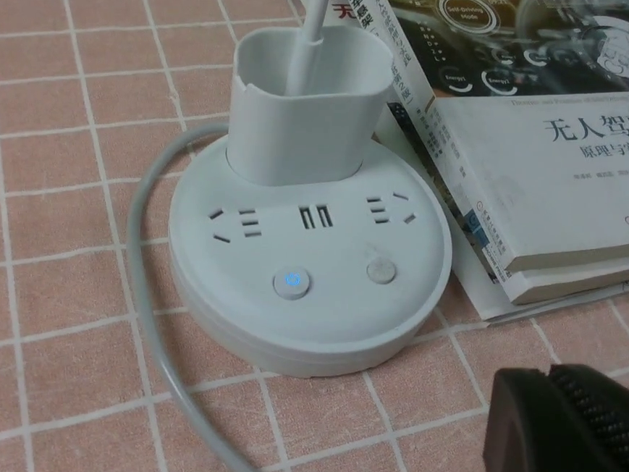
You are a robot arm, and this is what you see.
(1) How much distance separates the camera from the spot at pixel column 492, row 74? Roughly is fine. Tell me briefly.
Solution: About 39 cm from the camera.
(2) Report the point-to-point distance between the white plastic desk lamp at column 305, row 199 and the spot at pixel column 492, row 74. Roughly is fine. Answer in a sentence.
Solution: That's roughly 15 cm.
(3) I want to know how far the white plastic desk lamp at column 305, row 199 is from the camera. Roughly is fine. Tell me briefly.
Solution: Around 31 cm.
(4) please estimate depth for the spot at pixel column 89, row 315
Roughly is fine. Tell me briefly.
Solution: Depth: 29 cm.
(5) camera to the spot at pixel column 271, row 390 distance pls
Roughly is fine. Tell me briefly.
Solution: Close to 29 cm.
